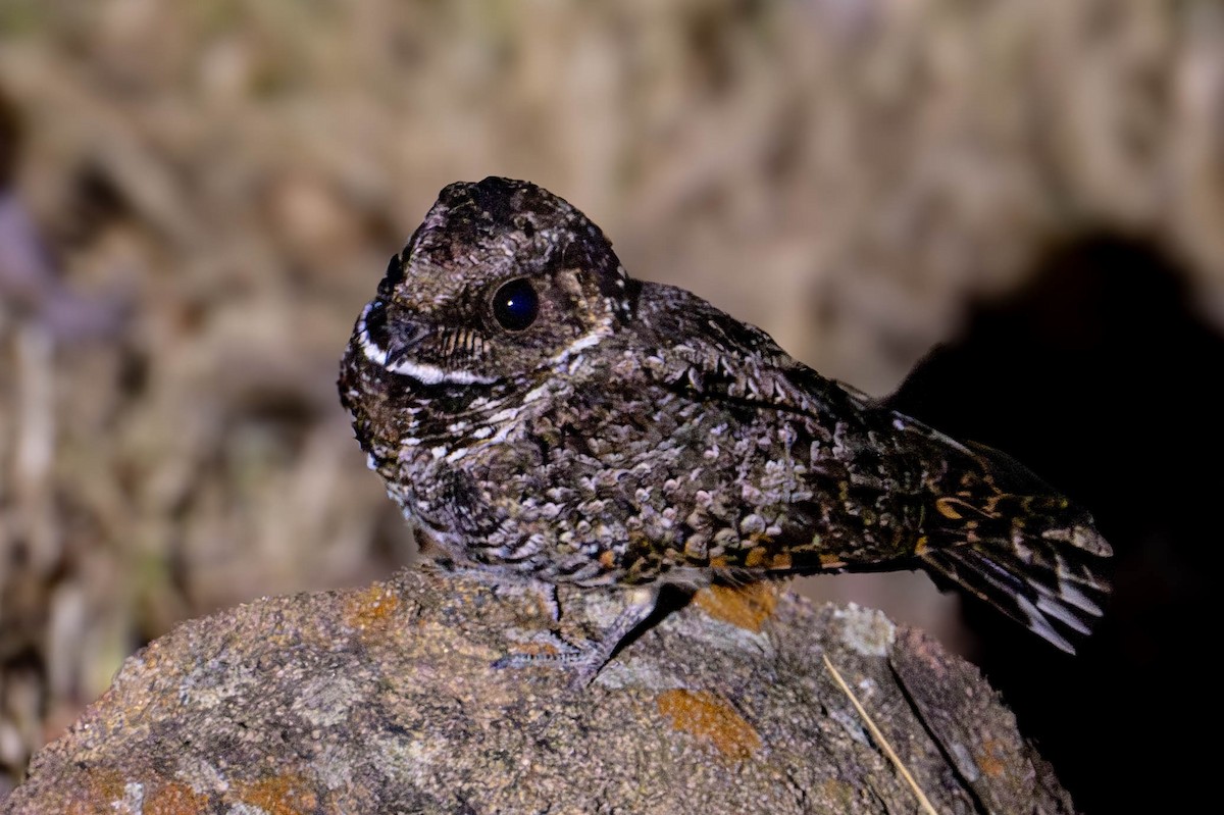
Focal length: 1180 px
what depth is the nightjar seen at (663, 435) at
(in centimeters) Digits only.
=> 27.0
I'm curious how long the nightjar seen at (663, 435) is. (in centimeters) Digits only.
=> 18.0
